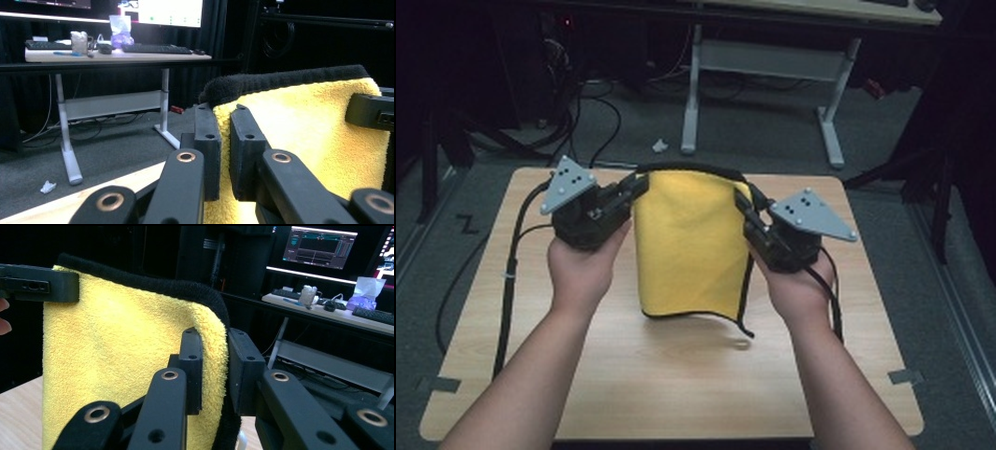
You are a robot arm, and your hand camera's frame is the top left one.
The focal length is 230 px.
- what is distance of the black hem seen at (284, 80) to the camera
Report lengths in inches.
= 5.2
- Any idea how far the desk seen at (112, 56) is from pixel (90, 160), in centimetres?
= 77.2
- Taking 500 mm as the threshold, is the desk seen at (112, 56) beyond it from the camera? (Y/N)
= Y.
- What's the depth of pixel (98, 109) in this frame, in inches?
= 63.4
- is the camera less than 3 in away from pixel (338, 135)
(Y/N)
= N.
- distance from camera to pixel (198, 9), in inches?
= 65.1
